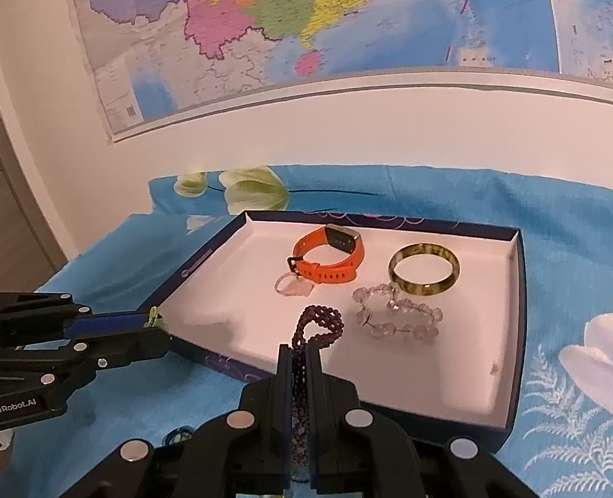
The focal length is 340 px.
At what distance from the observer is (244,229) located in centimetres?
39.4

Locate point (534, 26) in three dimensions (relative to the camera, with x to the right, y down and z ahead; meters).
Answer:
(0.217, -0.214, 0.214)

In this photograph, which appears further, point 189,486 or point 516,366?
point 516,366

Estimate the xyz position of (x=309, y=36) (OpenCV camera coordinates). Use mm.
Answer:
(5, -245, 336)

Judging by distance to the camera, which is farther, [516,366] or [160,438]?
[160,438]

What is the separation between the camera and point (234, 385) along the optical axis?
0.23 metres

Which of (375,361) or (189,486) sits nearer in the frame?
(189,486)

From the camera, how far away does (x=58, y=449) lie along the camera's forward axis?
7.32 inches

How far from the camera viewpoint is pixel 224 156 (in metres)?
0.51

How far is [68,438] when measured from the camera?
196mm

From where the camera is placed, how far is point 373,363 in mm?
216

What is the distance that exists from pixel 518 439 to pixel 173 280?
0.31m

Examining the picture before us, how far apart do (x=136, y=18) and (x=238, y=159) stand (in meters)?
0.32

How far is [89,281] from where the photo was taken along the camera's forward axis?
40.4 centimetres

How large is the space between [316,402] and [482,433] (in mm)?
109

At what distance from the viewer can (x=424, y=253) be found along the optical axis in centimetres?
30.0

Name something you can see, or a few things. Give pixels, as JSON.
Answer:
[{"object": "purple bead bracelet", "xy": [319, 325]}]
